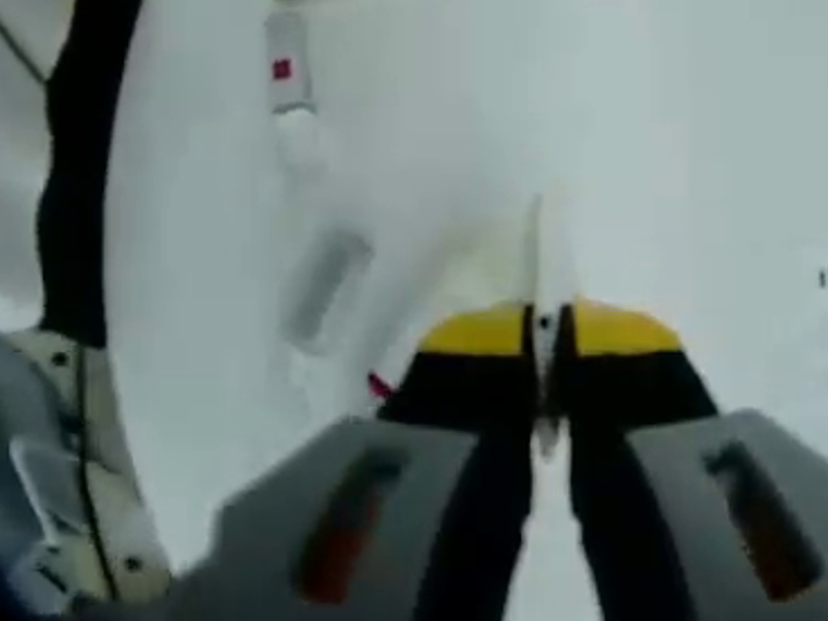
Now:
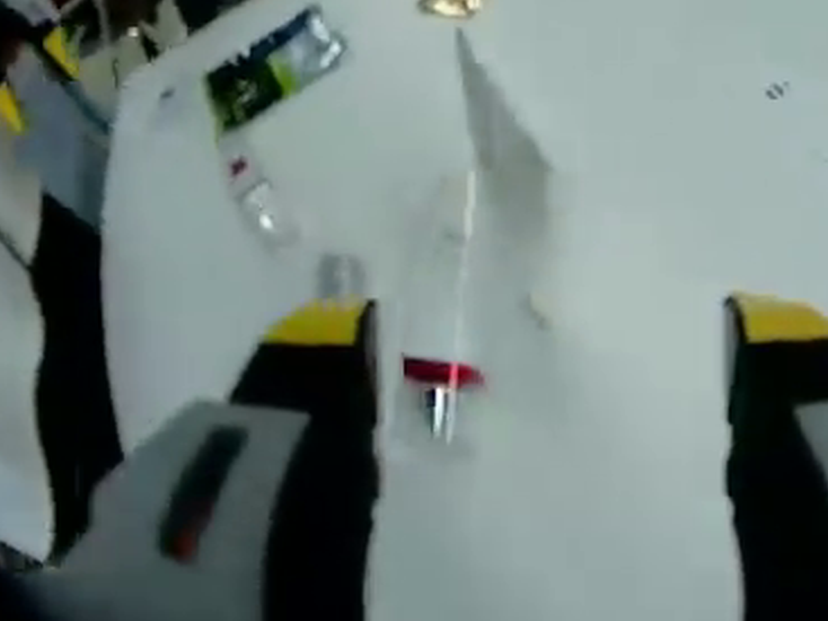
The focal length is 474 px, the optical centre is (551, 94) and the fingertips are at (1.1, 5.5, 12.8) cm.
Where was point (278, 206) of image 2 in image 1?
[311, 140]
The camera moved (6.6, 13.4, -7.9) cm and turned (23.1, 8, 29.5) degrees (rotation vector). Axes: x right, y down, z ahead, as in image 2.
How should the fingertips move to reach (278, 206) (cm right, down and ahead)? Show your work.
In image 1: (311, 140)
Lens distortion: noticeable, but triangulation still works here
Corrected for the turn = (311, 140) rotated by (-23.1, -8, -29.5) degrees = (292, 537)
Parallax in y = 537 - 206 = 331 px
Pixels from centre = 537 - 94 = 443 px
Depth = (focal length · move down - pixels from centre · move ahead) / parallax = (474 · 13.4 - 443 · (-7.9)) / 331 = (6351.6 - (-3499.7)) / 331 = 9851.3 / 331 = 29.8 cm
Right of the camera ≈ -19.9 cm
Down from the camera ≈ 8.2 cm
From the fingertips = (right, down, depth) - fingertips = (-19.9, 8.2, 29.8) - (1.1, 5.5, 12.8) = (-21.0, 2.7, 17.0) cm
Would the fingertips close on that exact spot? no
